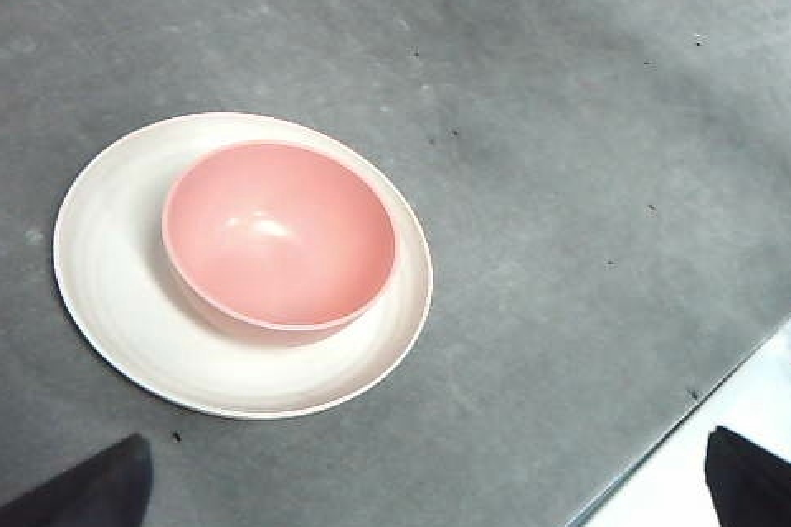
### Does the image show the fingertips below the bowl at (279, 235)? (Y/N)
Y.

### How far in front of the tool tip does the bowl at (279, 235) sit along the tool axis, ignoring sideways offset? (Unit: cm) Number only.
31.9

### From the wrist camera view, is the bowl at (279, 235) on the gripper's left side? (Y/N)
Y.

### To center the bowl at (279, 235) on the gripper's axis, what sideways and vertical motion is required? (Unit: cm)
left: 9.1, then down: 6.4

